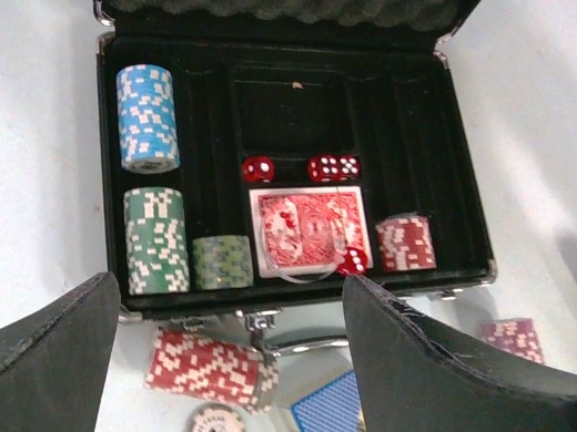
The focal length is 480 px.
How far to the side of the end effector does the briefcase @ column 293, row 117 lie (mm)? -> For the briefcase @ column 293, row 117: 52 mm to the right.
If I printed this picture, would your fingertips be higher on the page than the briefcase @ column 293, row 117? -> No.
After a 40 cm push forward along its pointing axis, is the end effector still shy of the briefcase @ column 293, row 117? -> No
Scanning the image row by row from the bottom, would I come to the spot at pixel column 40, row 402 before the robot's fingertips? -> Yes.
